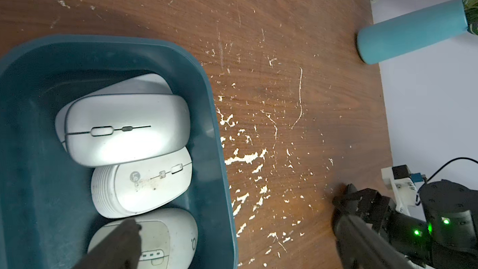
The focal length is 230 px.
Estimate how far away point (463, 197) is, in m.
0.271
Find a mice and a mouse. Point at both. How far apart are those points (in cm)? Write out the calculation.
Mice: pixel (119, 128), depth ≈ 19.2 cm
Mouse: pixel (132, 187), depth ≈ 20.4 cm
Gap across the image ≈ 5.1 cm
Depth gap = 20.4 - 19.2 = 1.2 cm
Straight-line distance = sqrt(gap across the image^2 + depth gap^2) = sqrt(5.1^2 + 1.2^2) = 5.2 cm
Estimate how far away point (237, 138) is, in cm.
32.7
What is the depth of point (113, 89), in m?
0.212
